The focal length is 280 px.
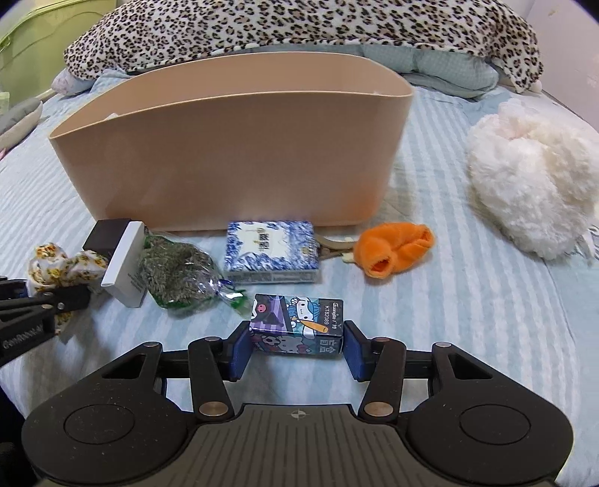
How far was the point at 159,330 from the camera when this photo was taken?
0.550ft

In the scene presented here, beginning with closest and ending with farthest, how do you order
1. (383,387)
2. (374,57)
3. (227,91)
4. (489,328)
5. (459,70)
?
(383,387), (489,328), (227,91), (459,70), (374,57)

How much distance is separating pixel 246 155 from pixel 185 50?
0.731m

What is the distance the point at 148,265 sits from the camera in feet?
0.564

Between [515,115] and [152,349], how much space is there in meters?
0.383

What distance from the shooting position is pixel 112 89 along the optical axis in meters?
0.218

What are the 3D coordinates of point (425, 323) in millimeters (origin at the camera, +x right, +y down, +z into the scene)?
(88, 41, 175)

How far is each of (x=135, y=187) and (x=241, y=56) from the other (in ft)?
0.688

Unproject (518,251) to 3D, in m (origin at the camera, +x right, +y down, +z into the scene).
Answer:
(0.223, -0.012, 0.219)

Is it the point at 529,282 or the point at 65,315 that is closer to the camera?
the point at 65,315

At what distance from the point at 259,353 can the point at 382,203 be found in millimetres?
171

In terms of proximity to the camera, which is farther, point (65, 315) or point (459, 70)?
point (459, 70)

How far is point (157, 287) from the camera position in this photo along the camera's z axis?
0.166 metres

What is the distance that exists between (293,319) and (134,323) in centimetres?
12.1

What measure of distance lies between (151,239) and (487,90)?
84.5 centimetres

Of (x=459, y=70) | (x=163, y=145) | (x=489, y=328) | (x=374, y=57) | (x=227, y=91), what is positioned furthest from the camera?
(x=374, y=57)

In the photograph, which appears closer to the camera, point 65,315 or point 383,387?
point 383,387

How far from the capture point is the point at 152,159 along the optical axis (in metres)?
0.157

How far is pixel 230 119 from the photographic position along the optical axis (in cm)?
14.0

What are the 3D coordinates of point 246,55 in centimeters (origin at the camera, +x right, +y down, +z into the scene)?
(-5.9, -24.1, 25.7)

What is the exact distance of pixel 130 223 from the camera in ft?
0.610

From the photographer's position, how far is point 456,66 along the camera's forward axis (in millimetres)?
479

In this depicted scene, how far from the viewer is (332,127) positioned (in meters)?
0.147
